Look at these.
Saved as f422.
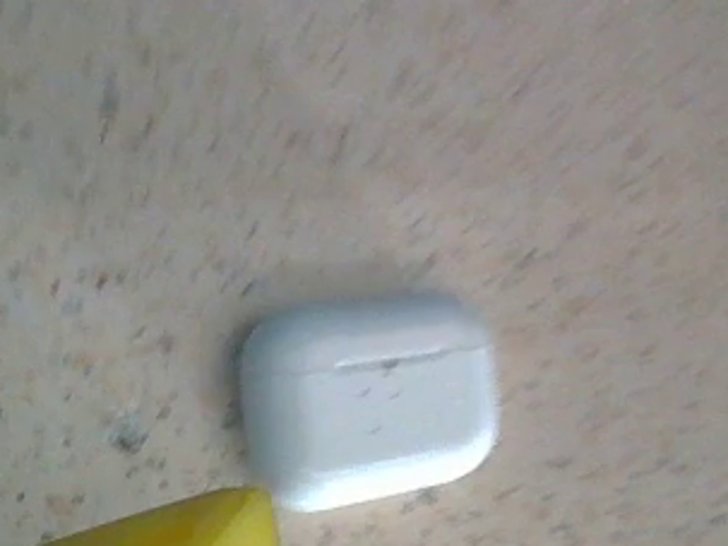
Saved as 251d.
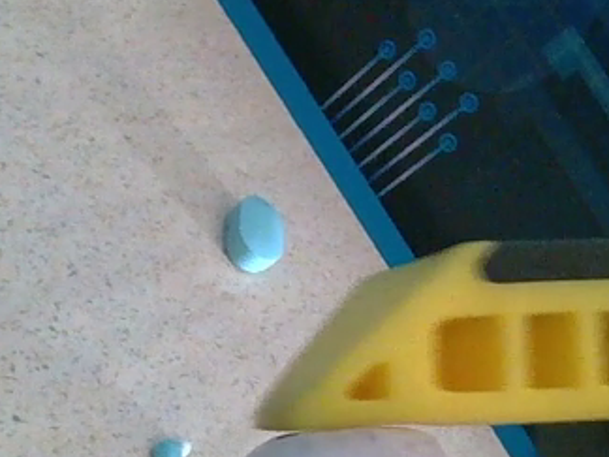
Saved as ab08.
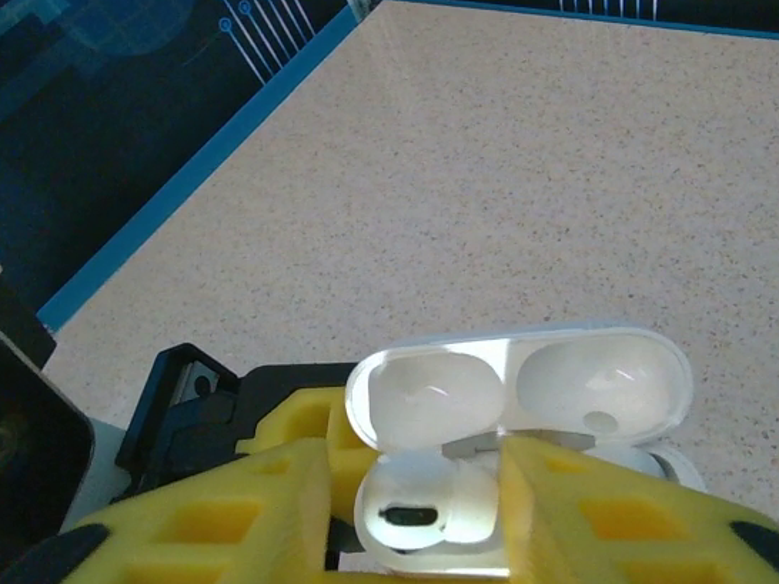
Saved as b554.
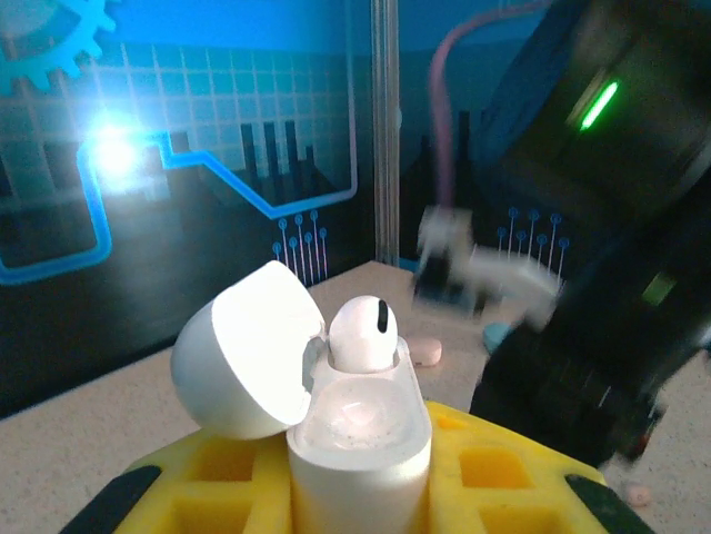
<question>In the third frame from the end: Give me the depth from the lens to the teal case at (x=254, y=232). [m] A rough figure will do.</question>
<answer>0.54 m.</answer>
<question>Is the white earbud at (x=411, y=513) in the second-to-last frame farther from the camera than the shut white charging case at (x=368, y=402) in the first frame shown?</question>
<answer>Nope.</answer>
